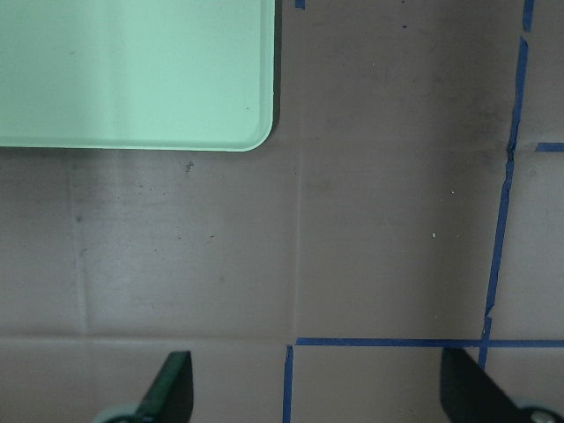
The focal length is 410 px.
- Please tell me the depth of point <29, 50> as seen from the camera. [millimetres]
= 415
- Determine whether point <211, 25> or point <227, 325> is closer to the camera.
= point <211, 25>
- Point <374, 385> and point <177, 15>: which one is nearer to the camera?
= point <177, 15>
- Determine the distance from point <70, 331> to point <227, 325>. [millimetres]
= 186
- how far between point <508, 243> and point <29, 50>
[millimetres]
= 558
- Calculate the distance from point <211, 25> to point <374, 385>. [millimetres]
= 455
